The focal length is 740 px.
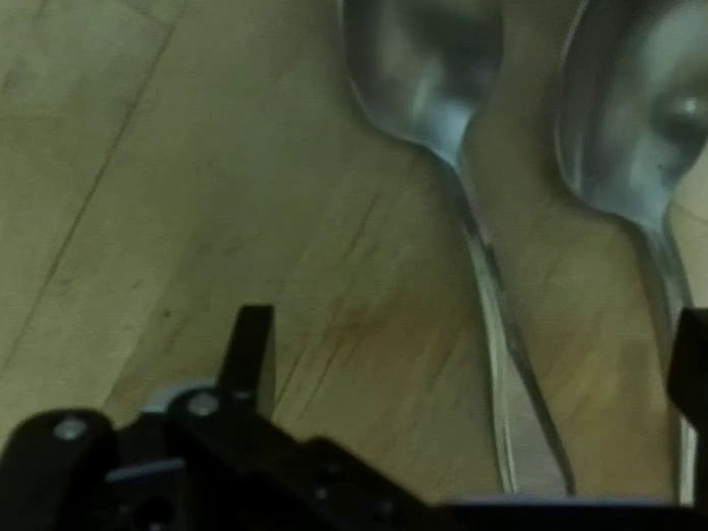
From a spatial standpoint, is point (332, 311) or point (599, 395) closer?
point (332, 311)

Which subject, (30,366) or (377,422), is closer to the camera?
(30,366)

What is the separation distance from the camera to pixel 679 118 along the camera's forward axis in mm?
166

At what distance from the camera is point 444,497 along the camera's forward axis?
0.652ft

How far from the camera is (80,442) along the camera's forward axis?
103 mm

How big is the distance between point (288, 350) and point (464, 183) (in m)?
0.06

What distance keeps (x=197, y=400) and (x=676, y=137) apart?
0.12 metres

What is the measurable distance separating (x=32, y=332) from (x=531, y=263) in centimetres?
11.7

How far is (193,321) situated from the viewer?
0.17 metres

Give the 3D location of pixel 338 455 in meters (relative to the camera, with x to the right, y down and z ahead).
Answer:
(-0.002, 0.025, 0.096)

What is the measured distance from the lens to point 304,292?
6.75 inches

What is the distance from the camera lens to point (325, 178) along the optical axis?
0.16 metres

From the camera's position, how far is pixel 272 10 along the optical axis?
151mm

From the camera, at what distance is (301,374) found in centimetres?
17.8

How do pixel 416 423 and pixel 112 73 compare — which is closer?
pixel 112 73

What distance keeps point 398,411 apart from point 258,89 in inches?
3.40

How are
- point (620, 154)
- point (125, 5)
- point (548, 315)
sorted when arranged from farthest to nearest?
1. point (548, 315)
2. point (620, 154)
3. point (125, 5)

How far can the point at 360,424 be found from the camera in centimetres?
18.6

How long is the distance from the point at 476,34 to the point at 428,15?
1.2 centimetres

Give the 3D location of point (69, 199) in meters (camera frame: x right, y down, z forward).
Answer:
(-0.059, -0.014, 0.152)

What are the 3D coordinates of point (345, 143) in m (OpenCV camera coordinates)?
(-0.002, -0.027, 0.163)

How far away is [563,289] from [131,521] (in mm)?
119

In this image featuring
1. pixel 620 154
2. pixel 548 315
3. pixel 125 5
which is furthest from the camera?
pixel 548 315
